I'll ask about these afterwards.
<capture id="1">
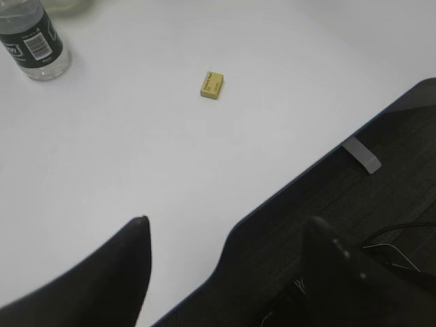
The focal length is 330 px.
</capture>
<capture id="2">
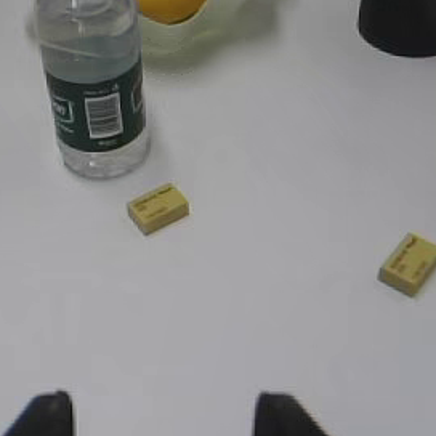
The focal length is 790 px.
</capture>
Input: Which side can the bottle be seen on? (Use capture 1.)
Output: Left
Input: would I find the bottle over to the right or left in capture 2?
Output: Left
